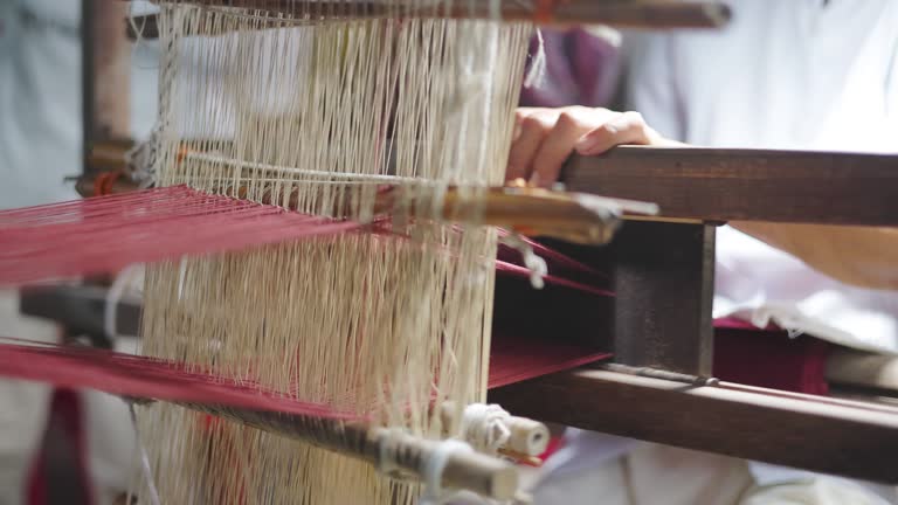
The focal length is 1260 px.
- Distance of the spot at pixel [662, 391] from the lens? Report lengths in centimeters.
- ~82.1 cm
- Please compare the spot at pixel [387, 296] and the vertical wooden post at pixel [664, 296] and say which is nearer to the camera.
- the spot at pixel [387, 296]
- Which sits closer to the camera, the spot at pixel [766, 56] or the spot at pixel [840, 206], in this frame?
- the spot at pixel [840, 206]
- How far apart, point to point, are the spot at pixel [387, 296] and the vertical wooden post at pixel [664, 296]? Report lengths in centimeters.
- ~22.0 cm
